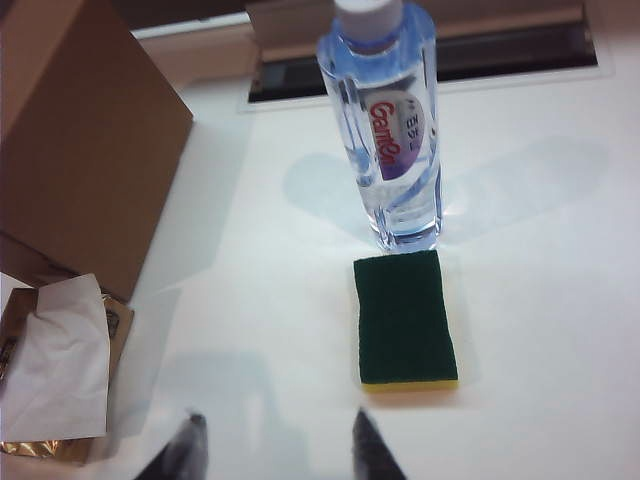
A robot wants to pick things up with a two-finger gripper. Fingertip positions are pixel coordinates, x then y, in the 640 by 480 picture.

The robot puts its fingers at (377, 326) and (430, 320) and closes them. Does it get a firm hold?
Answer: No

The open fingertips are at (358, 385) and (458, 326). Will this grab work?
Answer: Yes

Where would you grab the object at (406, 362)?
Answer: [[350, 328], [459, 318]]

